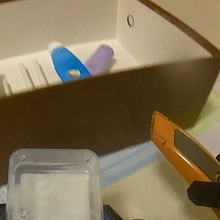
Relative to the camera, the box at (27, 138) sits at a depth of 21 centimeters.
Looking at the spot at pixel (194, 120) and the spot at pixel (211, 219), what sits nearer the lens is the spot at pixel (211, 219).
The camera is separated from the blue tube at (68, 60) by 38 centimeters.
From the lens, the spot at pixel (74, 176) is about 14 centimeters away.
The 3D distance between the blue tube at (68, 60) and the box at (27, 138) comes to 20 centimeters.
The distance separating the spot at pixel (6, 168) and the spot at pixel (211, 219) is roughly 23 centimeters.
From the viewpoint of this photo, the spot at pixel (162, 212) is 25 centimeters away.
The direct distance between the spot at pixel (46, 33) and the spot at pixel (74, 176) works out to 33 centimeters.
